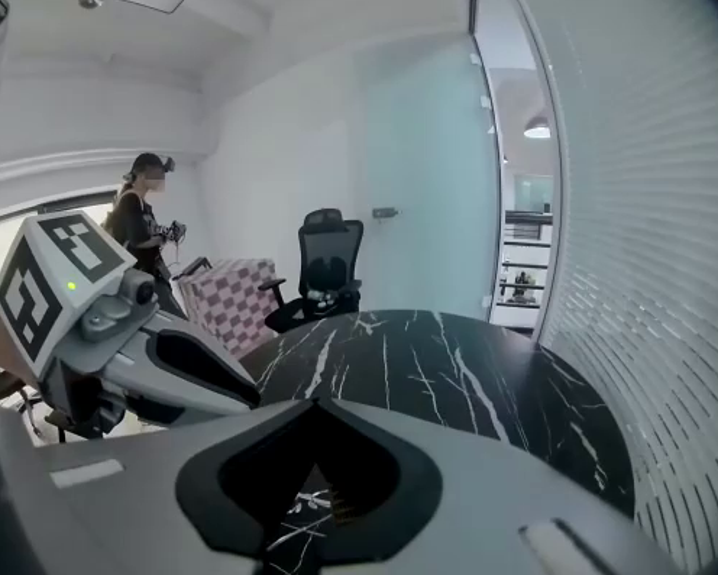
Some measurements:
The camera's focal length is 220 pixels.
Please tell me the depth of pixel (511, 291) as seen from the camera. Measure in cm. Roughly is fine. 187cm
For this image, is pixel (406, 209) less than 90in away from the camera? yes
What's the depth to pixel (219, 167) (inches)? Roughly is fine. 79in
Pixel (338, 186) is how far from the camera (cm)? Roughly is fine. 170cm
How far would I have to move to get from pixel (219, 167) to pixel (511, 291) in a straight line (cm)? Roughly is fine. 331cm
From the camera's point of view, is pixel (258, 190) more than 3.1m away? no
